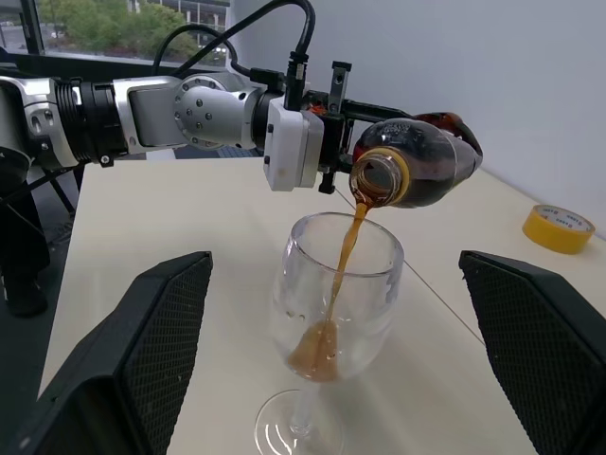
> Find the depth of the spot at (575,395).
About 6.2 centimeters
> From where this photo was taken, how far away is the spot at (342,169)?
About 25.9 centimeters
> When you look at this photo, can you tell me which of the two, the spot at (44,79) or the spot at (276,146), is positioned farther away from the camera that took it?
The spot at (44,79)
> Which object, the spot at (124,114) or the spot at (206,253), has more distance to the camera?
The spot at (124,114)
